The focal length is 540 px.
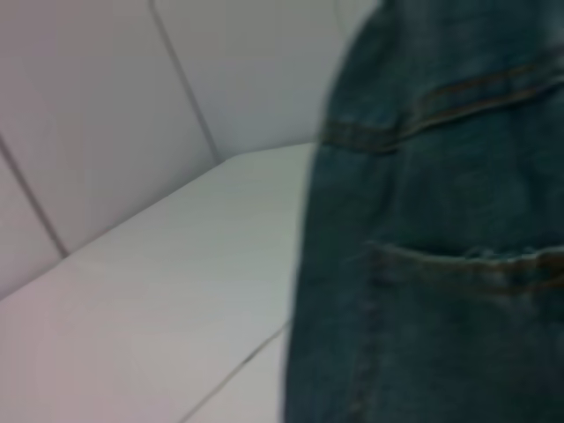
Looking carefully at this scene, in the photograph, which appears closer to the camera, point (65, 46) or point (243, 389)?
point (243, 389)

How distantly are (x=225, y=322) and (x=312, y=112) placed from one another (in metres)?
0.536

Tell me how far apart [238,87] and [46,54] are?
323 millimetres

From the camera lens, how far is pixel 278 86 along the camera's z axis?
931 millimetres

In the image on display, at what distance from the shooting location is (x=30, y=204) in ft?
2.764

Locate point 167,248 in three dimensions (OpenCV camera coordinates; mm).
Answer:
(-143, 45, 707)

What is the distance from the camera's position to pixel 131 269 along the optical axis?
0.687 m

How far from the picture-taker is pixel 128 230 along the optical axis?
2.885ft

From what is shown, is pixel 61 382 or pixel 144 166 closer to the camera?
pixel 61 382

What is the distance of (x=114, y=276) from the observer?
2.264 ft

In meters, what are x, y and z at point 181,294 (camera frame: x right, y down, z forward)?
(-0.096, 0.082, 0.546)

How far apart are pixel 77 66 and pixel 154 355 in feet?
2.040

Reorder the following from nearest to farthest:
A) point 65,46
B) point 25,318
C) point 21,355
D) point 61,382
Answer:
point 61,382 → point 21,355 → point 25,318 → point 65,46

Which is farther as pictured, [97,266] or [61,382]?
[97,266]

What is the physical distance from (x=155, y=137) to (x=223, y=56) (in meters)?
0.195

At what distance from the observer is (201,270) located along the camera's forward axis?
0.585 m

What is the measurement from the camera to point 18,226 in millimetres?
829

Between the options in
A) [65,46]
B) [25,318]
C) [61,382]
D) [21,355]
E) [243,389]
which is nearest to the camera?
[243,389]

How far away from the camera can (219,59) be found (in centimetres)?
98.4

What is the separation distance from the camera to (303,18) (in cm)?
83.3

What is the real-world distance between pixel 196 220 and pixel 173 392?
1.316 feet

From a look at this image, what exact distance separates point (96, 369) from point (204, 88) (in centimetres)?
68.6

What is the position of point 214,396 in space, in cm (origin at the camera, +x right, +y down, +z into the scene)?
(-4.2, 12.3, 36.5)
